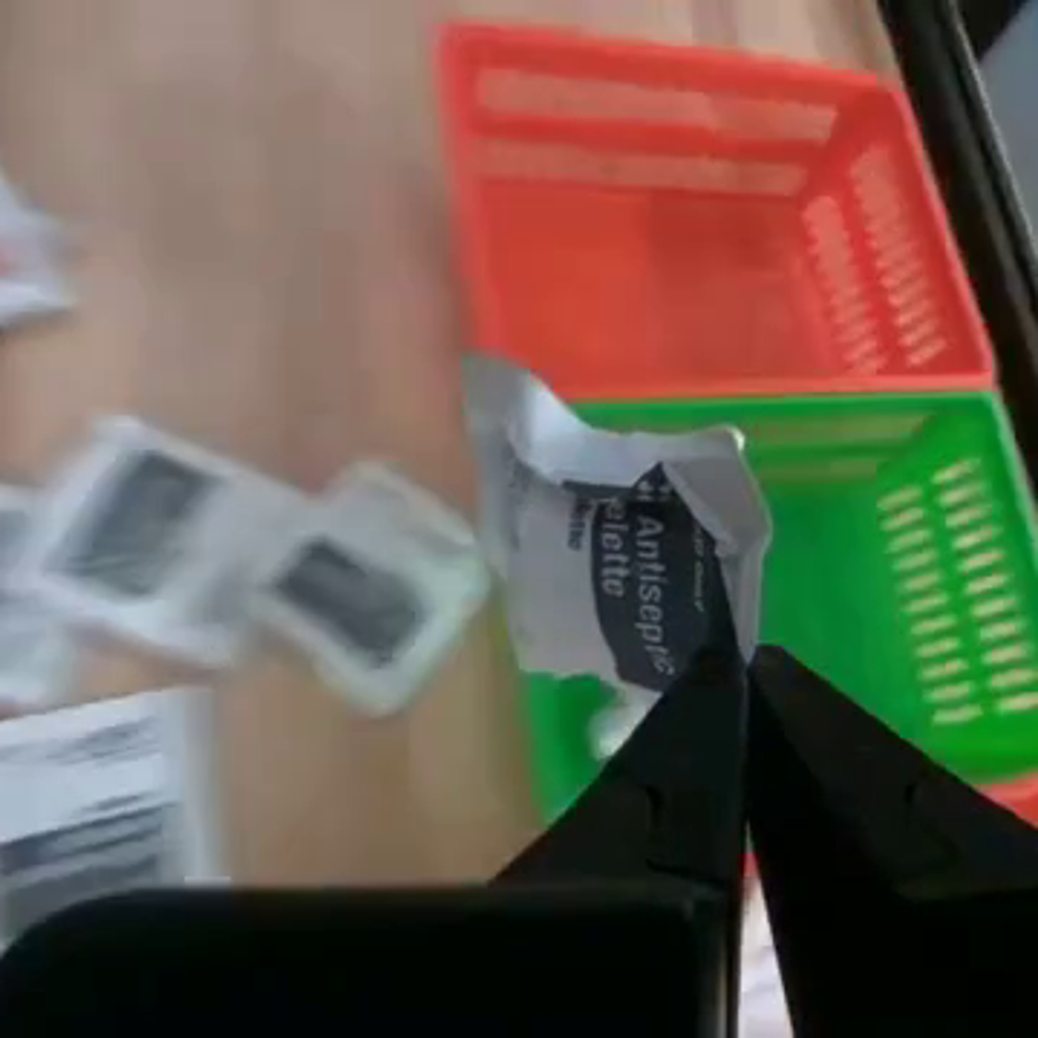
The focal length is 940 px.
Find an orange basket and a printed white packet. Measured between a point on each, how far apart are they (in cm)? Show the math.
Orange basket: at (713, 258), depth ≈ 32.3 cm
Printed white packet: at (373, 572), depth ≈ 24.9 cm
Gap in the image plane ≈ 14.1 cm
Depth gap = 32.3 − 24.9 = 7.4 cm
Total distance = √(gap in the image plane² + depth gap²) = √(14.1² + 7.4²) = 15.9 cm
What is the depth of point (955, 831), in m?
0.064
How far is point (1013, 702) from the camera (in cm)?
26.7
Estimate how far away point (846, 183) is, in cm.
31.7
